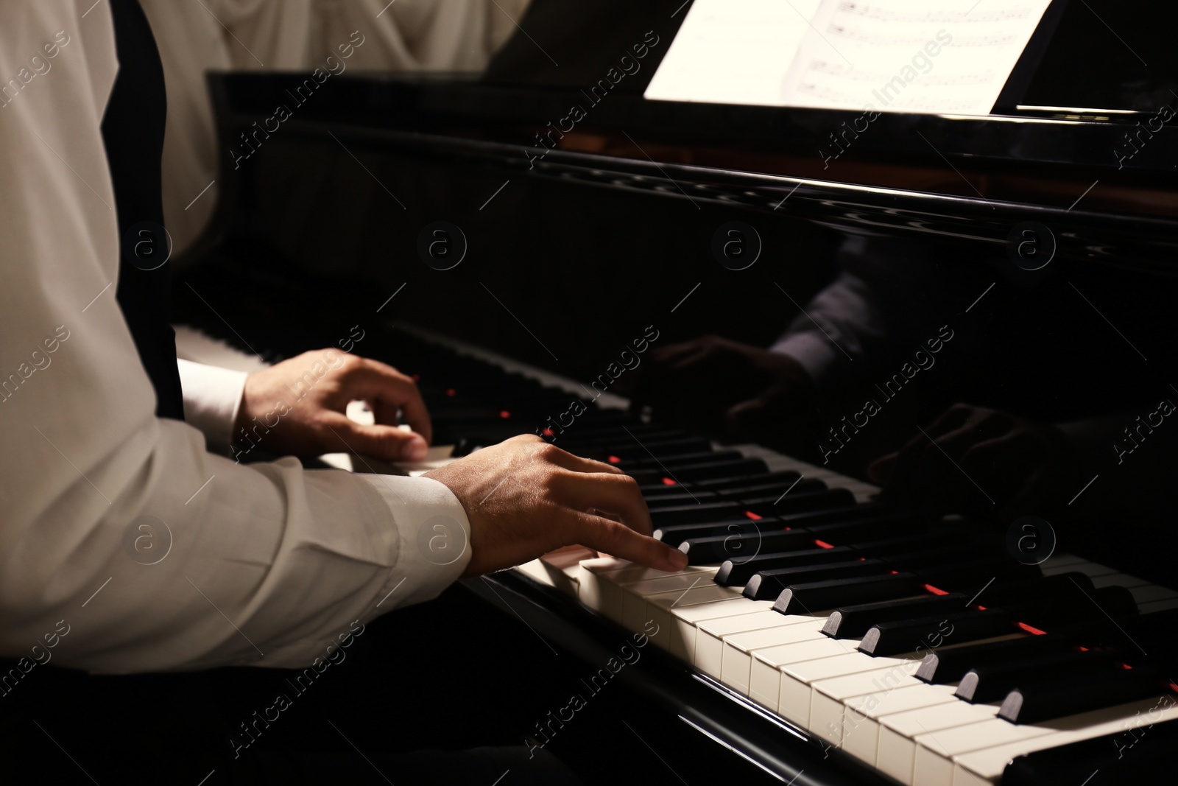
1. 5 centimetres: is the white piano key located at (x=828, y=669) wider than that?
no
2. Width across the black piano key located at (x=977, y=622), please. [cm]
about 0.9 centimetres
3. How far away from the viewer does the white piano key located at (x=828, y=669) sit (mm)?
about 482 millimetres
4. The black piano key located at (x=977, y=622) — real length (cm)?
about 8.6 centimetres
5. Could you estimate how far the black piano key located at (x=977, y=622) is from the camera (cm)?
about 50.5 centimetres
